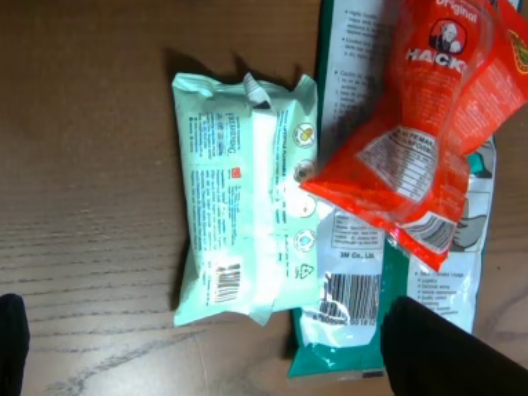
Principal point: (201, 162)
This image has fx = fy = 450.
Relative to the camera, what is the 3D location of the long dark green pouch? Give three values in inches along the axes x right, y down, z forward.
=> 3.9, 2.6, 10.4
